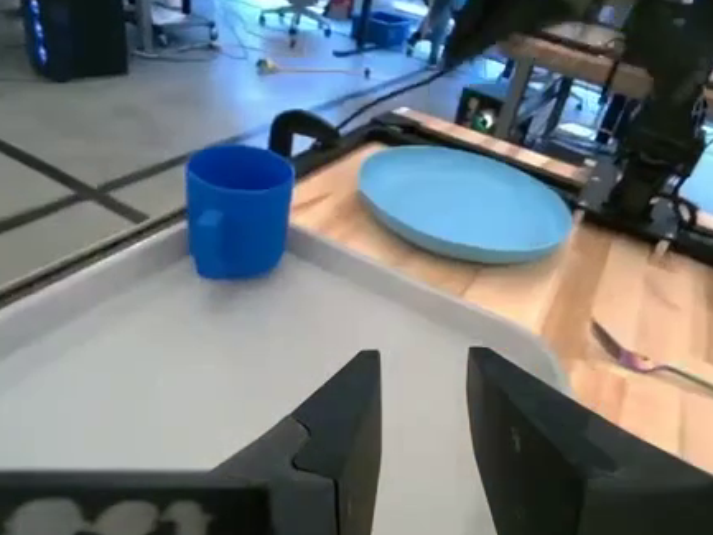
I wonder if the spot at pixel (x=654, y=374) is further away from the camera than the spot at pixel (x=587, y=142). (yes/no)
no

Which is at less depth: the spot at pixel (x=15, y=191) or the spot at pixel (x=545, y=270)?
the spot at pixel (x=545, y=270)

